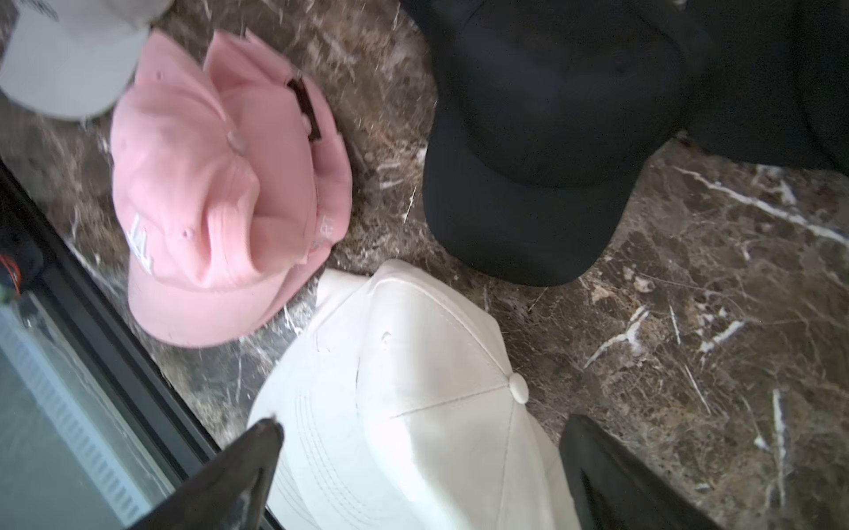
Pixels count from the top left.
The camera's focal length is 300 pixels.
Would you agree or disagree with calling it a mistake to say the white LA logo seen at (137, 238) is left of the gripper from the camera's view?
Answer:
disagree
Would the white LA logo have to move rightward in the image to sit directly above or below the brim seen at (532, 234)?
Answer:
yes
